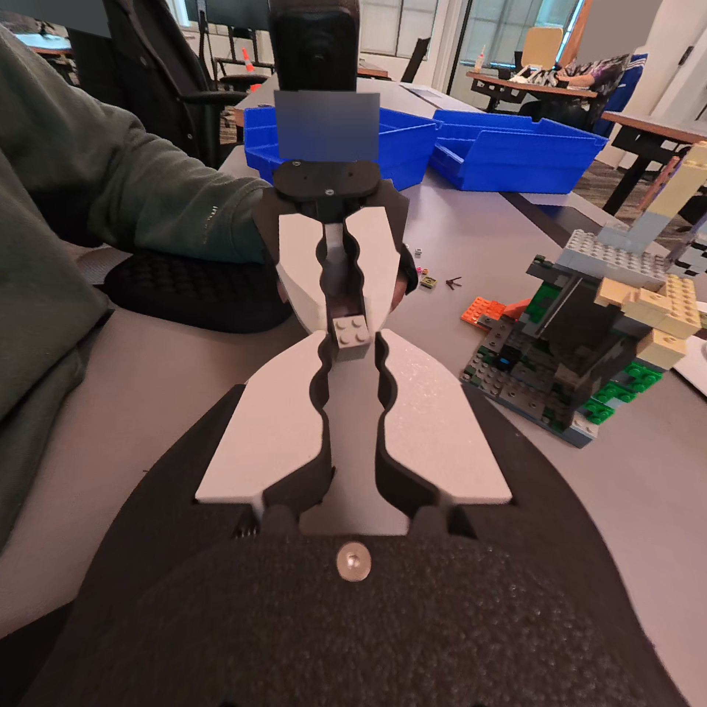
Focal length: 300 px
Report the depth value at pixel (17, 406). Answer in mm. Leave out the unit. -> 170
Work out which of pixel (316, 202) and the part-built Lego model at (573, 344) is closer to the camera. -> pixel (316, 202)
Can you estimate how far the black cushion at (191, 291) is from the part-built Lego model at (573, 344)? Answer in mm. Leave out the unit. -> 354
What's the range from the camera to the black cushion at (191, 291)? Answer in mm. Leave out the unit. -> 271
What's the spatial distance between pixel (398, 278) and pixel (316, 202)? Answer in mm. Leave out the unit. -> 72
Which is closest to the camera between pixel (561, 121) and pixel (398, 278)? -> pixel (398, 278)
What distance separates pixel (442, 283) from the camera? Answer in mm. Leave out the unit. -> 356
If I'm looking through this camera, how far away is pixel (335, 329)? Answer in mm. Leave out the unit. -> 144
